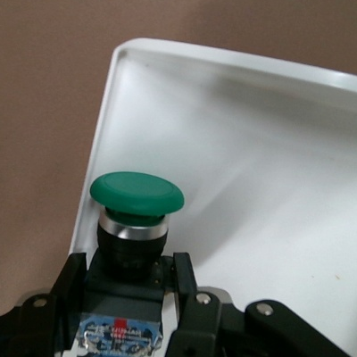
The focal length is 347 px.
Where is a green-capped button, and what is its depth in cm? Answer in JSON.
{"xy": [136, 193], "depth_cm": 12.9}
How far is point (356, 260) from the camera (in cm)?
16.0
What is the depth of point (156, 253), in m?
0.13
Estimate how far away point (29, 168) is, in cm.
24.5
